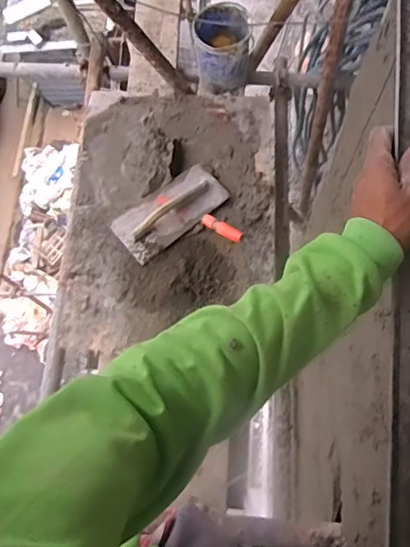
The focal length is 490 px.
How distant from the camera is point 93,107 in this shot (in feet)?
5.147

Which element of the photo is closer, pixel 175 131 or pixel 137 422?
pixel 137 422

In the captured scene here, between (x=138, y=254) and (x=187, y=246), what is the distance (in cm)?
13.7

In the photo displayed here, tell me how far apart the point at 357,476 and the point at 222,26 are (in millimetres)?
1304

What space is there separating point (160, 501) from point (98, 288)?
3.480 feet

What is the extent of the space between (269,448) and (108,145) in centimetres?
99.9

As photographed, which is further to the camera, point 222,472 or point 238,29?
point 238,29

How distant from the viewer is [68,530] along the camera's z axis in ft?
0.764

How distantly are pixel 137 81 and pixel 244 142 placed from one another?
408 mm

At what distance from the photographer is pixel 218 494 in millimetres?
1225

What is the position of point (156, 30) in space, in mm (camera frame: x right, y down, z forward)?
(-153, -815, 1651)

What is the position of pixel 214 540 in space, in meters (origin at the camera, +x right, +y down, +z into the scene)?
(0.015, 0.330, 0.618)

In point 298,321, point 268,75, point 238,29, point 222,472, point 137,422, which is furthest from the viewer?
point 268,75

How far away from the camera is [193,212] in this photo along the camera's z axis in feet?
4.626

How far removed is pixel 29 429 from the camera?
29.6 centimetres

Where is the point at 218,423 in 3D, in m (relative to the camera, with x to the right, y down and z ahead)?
(0.012, 0.109, 0.363)

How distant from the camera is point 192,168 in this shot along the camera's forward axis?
4.758 feet

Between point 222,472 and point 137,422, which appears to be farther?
point 222,472

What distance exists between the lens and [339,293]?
0.375 metres

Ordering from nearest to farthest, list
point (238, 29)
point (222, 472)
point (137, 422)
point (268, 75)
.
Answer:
1. point (137, 422)
2. point (222, 472)
3. point (238, 29)
4. point (268, 75)

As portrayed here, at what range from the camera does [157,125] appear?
1.517 meters

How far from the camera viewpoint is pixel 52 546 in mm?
220

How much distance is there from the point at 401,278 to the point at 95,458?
29.2cm
